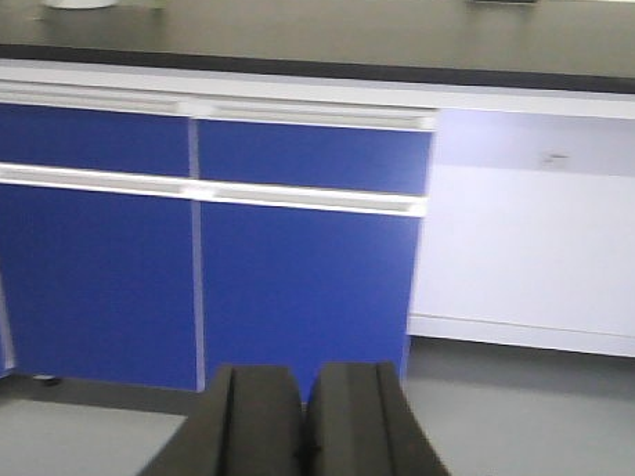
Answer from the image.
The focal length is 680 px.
Where along the depth axis is pixel [2, 161], counting from the camera?
Options: 1711mm | 1159mm
Answer: 1159mm
how far away is pixel [64, 294] from pixel [334, 64]
Options: 986mm | 458mm | 672mm | 1446mm
Answer: 672mm
Find the distance between pixel [376, 140] and the camera.
Options: 479mm | 721mm | 1085mm | 1632mm
Answer: 1085mm
Find the distance between pixel [64, 294] and the camera.
Options: 6100mm | 2789mm | 1275mm | 13345mm
Answer: 1275mm
pixel [129, 292] vs pixel [334, 64], which is further away
Options: pixel [129, 292] | pixel [334, 64]
Answer: pixel [129, 292]
